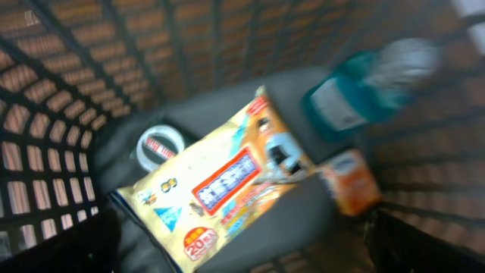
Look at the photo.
Query: Find a yellow packet and give the pixel.
Result: (x=226, y=182)
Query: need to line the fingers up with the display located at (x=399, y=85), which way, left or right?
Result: display not found
Query: Distance between end-effector fingertips and the blue bottle? Report lengths in centimeters.
Result: roughly 19.5 centimetres
